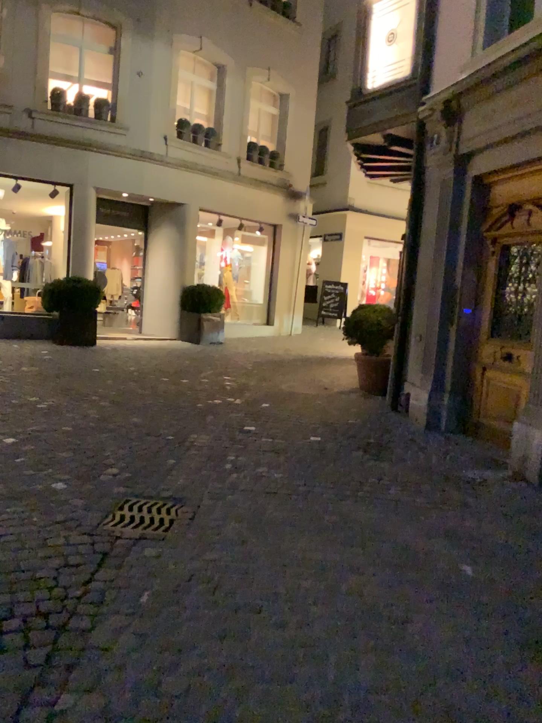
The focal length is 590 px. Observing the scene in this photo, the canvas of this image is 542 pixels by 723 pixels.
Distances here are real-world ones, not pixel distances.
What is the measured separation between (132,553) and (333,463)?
1978mm

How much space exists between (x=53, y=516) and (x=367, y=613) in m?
1.73

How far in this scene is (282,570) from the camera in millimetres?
2723

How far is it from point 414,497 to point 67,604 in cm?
226

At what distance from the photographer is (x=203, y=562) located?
2.77 m

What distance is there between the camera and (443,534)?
127 inches

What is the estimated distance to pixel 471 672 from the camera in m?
2.06

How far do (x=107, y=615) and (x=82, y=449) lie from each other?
2116mm

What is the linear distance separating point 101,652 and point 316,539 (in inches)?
51.3

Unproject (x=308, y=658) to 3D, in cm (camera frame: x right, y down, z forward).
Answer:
(13, 107, 209)

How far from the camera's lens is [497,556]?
2982 mm

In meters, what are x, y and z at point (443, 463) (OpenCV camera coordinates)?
(1.35, 0.85, 4.63)

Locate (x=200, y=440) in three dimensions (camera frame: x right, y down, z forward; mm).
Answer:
(-551, 689, 4703)

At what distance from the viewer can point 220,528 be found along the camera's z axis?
3.17 m

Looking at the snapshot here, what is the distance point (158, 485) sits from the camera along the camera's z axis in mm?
3756

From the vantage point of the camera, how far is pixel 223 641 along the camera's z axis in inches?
85.2

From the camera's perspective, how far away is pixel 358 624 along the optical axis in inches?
91.3
